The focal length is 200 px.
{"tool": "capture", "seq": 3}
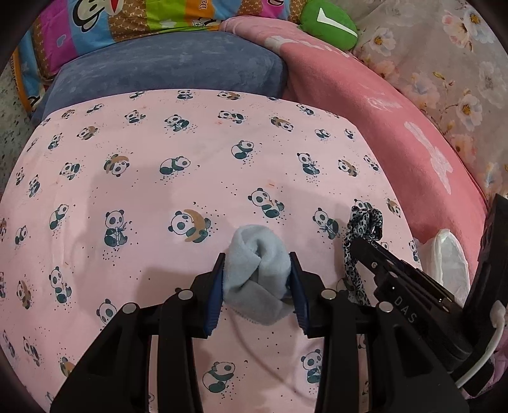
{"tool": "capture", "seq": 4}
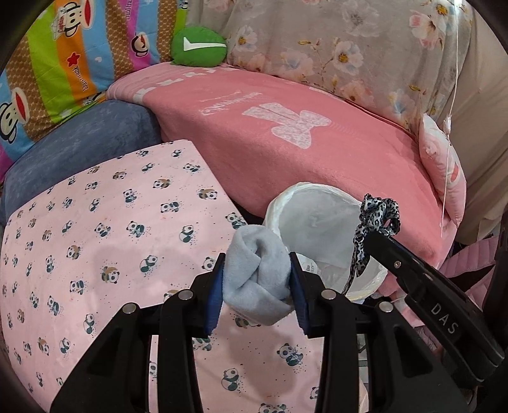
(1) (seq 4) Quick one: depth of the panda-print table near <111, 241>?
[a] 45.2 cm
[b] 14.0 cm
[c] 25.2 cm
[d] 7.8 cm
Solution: c
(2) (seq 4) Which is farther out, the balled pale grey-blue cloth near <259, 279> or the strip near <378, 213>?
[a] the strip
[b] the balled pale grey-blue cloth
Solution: a
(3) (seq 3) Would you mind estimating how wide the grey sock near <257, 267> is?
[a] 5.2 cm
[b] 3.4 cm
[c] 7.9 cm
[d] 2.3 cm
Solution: b
